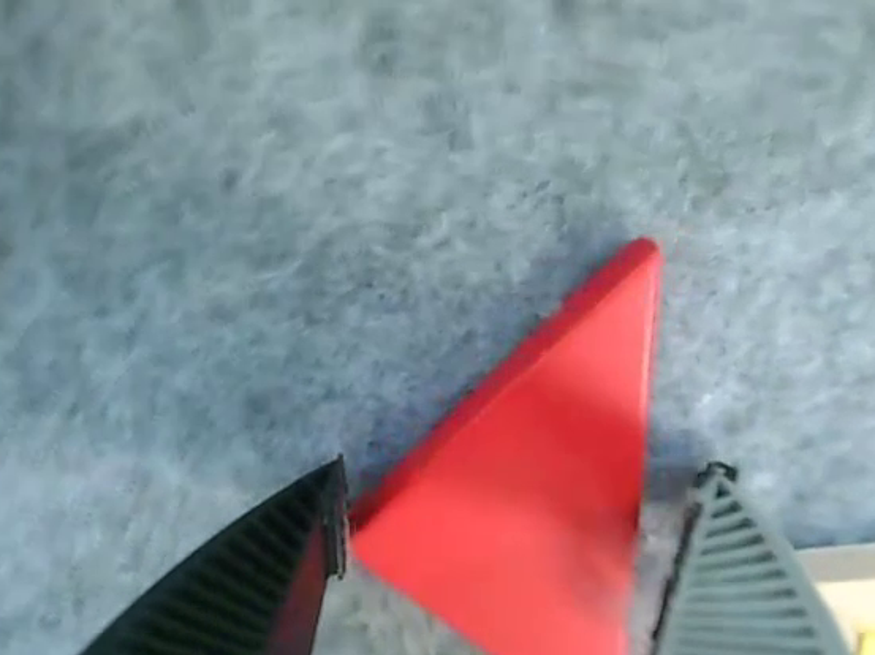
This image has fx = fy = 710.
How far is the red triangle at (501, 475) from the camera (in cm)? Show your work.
Physical size ≈ 3.8 cm
Opposite edges: (397, 466), (639, 487)
Apparent size = sqrt((639 - 397)^2 + (487 - 466)^2) = 243 px
Distance from the camera = focal length * physical size / apparent size = 710 * 3.8 / 243 = 11.1 cm
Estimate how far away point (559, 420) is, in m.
0.106
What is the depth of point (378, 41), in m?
0.093
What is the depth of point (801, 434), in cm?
11.3
